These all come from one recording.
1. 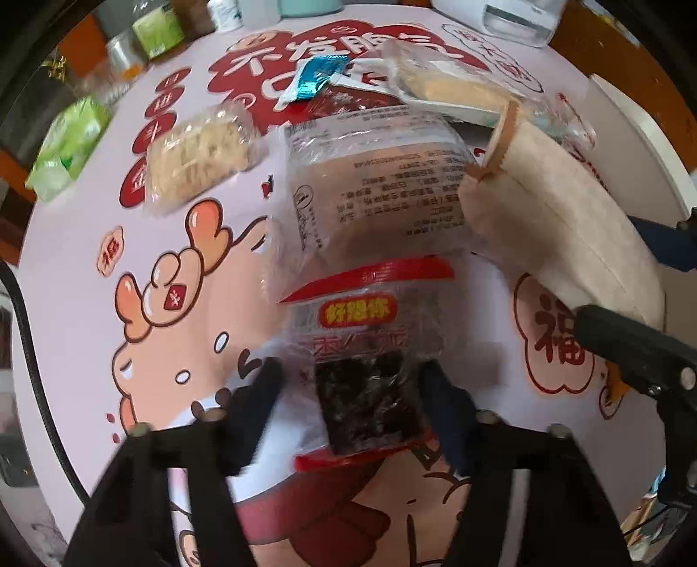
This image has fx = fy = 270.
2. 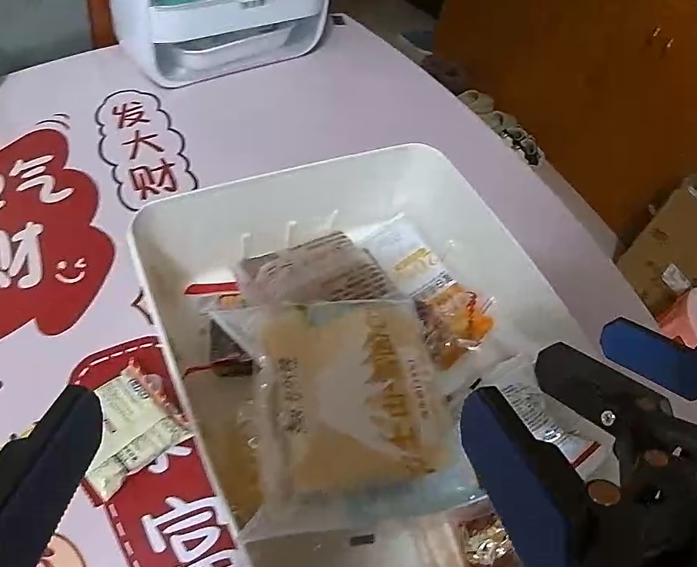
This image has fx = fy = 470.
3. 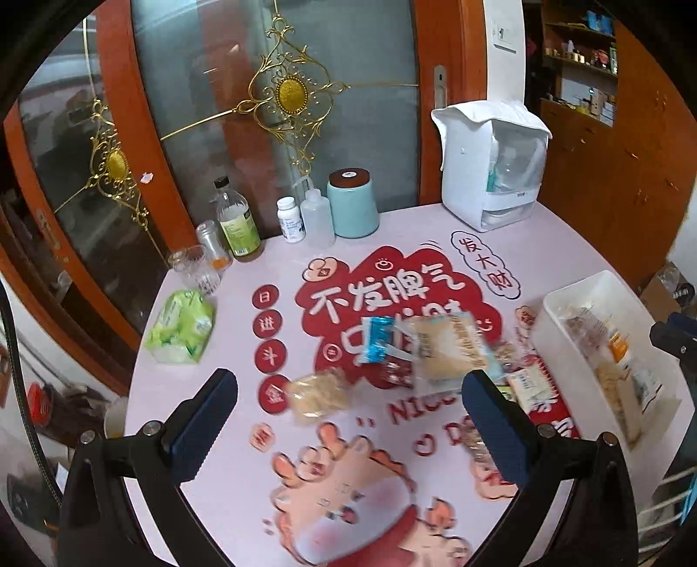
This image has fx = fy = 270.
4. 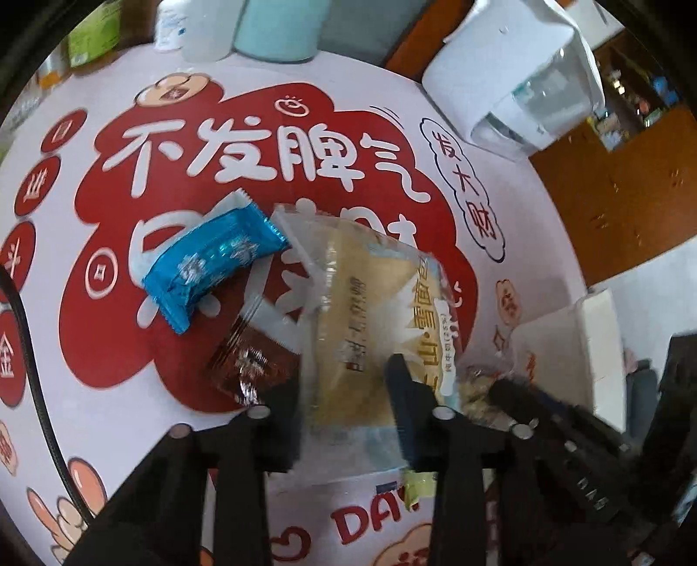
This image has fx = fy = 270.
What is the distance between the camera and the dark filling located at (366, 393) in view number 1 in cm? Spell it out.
Ten centimetres
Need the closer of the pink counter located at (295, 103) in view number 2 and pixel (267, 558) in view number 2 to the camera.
Pixel (267, 558) in view number 2
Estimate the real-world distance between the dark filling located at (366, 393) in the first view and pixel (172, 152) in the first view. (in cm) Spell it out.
Eighteen centimetres
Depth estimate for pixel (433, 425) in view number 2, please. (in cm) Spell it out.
Twenty-five centimetres
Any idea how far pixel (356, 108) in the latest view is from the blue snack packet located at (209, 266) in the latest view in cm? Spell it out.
Twenty-four centimetres
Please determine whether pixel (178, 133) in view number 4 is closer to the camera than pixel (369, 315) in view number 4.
No
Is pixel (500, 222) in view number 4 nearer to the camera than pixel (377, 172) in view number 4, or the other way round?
Pixel (377, 172) in view number 4
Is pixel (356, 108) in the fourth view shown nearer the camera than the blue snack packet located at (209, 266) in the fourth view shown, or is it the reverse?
The blue snack packet located at (209, 266) in the fourth view shown
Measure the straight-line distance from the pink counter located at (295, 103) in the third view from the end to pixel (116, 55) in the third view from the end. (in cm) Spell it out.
Twenty-seven centimetres
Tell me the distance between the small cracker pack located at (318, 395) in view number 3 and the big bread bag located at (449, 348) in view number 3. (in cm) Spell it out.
Eighteen centimetres
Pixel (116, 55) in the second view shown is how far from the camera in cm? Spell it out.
Fifty-three centimetres
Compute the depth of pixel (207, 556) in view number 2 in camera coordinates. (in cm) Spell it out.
Twenty-four centimetres
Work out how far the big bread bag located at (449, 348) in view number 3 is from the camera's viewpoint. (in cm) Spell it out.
Thirty-three centimetres
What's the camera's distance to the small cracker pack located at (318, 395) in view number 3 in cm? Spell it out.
Thirty-three centimetres
